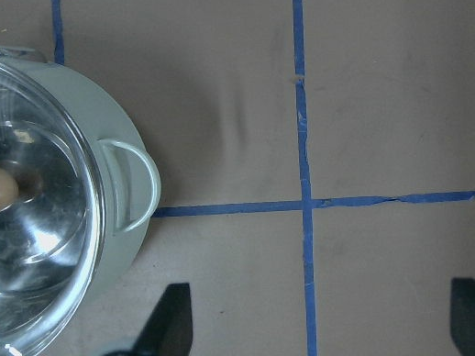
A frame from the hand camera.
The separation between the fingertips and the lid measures 33 centimetres.
